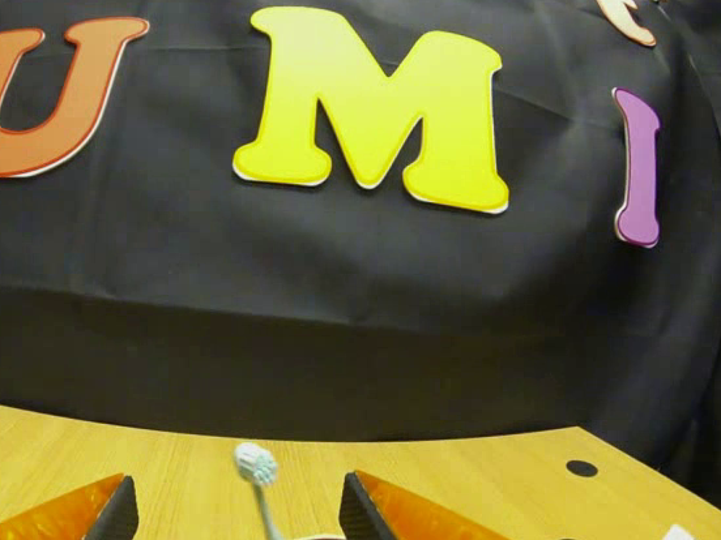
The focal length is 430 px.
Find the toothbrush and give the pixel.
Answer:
[272, 527]

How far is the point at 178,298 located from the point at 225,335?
0.218ft

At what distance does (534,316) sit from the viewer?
51.9cm

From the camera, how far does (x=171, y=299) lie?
1.276 ft

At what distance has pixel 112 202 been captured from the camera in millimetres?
375

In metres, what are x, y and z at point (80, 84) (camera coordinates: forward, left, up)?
(0.365, 0.303, 0.267)

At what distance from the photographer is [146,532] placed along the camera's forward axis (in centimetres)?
20.9

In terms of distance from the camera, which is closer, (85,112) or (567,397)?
(85,112)

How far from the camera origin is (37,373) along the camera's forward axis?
34.2cm

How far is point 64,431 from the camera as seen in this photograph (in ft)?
1.022

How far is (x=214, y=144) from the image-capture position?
0.416 metres

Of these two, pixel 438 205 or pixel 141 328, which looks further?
pixel 438 205

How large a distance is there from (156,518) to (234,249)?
30.0 cm

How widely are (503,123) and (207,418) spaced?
553 mm

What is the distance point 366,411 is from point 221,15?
1.937ft

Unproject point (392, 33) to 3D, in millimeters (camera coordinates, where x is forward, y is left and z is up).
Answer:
(471, -67, 353)

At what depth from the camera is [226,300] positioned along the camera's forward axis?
0.407 m

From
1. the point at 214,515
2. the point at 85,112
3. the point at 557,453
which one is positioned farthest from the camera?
the point at 557,453
